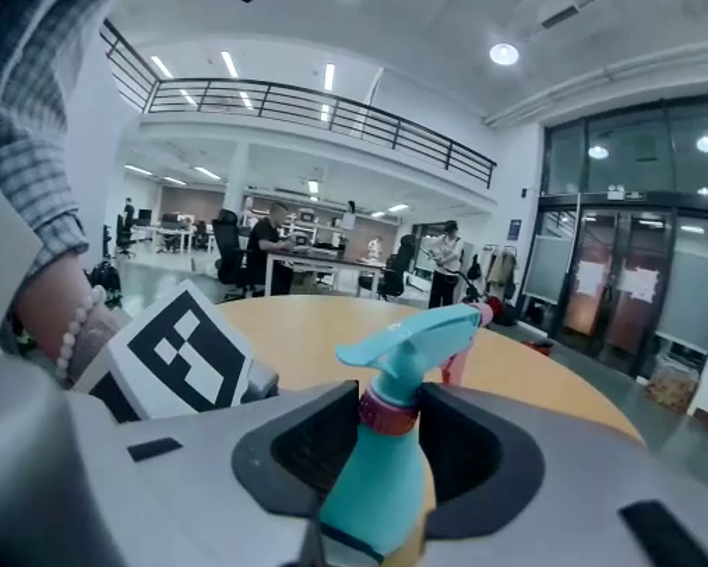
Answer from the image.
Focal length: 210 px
Q1. Relative to the pink collar @ (387, 411), how far back does point (535, 277) sit?
A1. 9.8 feet.

Q2. Next, the distance between point (535, 158) and point (524, 127).
A2. 3.0 feet.

Q3. What depth would a depth sensor at the camera report for point (524, 127)?
A3. 9.7 feet.

Q4. Any idea how far point (436, 102) is from the pink collar @ (387, 411)?
A4. 17.6 feet.

Q5. Am I right that point (384, 151) is closer to the camera than point (383, 476), or not? Yes or no?
A5. No.

